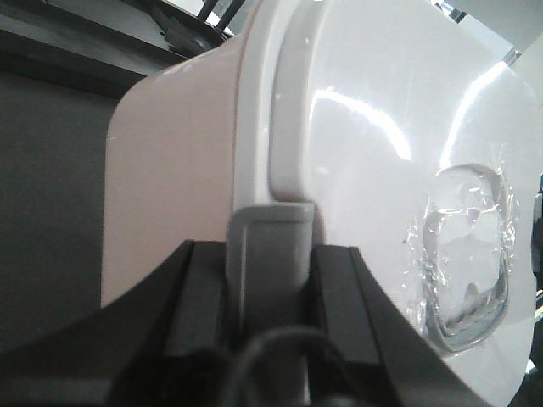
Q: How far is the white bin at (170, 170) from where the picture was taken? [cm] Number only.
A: 14.0
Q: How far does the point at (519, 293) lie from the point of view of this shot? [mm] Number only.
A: 276
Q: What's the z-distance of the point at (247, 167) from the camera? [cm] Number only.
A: 11.6
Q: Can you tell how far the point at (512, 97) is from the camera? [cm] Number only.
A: 22.5
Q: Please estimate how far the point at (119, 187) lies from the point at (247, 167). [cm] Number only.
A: 7.5
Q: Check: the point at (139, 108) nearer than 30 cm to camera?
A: yes
